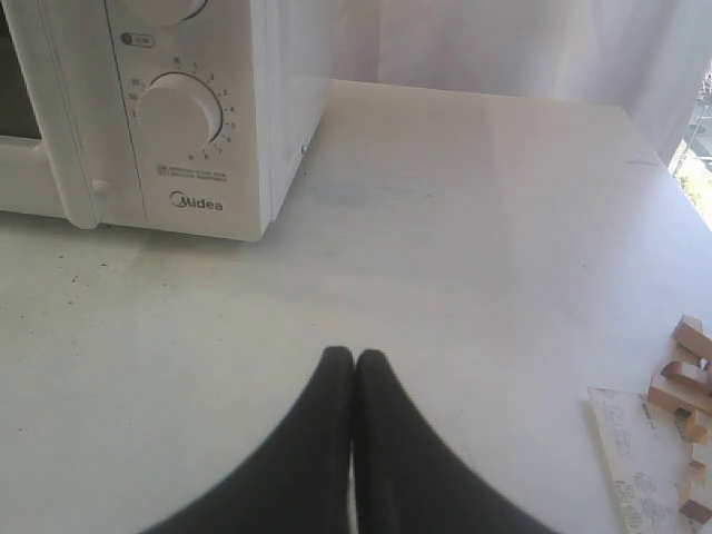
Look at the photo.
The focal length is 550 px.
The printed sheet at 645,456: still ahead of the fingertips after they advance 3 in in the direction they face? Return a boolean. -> true
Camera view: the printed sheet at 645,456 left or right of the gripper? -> right
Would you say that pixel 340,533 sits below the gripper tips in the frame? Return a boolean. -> true
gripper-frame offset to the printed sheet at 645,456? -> right by 5.8 in, down by 4.9 in, forward by 4.7 in
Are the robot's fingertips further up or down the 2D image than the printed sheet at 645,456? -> up
